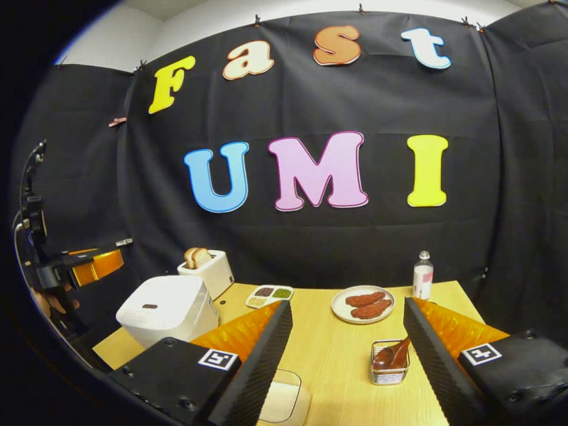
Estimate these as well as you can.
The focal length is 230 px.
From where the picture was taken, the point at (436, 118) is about 0.639 m away.
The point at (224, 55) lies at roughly 0.796 m from the camera.
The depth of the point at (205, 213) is 0.970 m.
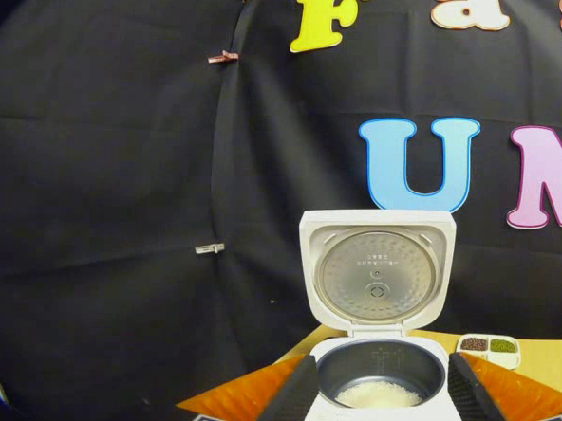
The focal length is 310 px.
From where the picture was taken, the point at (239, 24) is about 0.997 m away.
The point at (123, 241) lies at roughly 0.803 m from the camera.
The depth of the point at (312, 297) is 0.486 m.
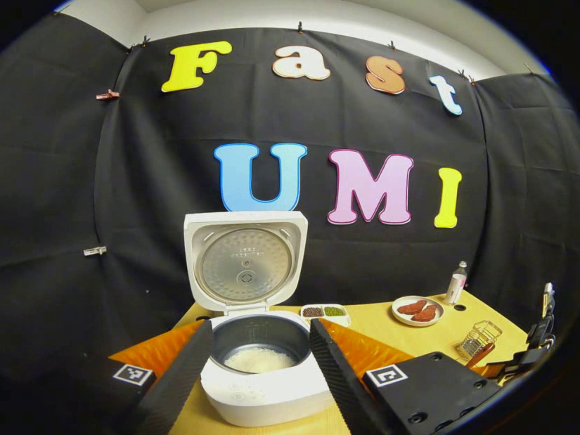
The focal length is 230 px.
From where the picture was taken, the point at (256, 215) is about 0.407 m away.
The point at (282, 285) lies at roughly 0.475 m from the camera.
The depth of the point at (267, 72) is 0.706 m.
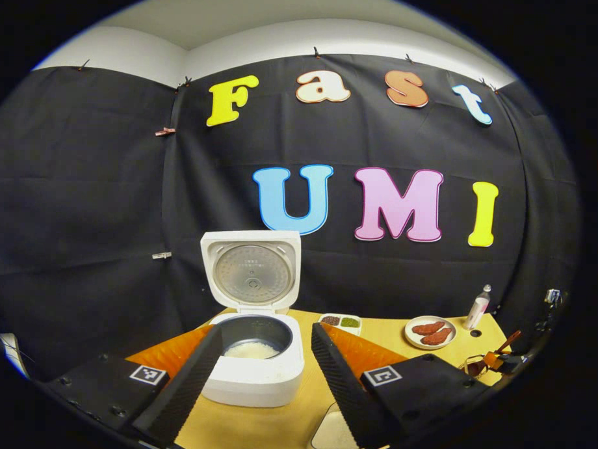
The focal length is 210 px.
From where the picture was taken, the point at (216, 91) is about 0.810 m away.
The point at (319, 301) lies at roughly 0.821 m from the camera.
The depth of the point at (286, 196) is 0.811 m.
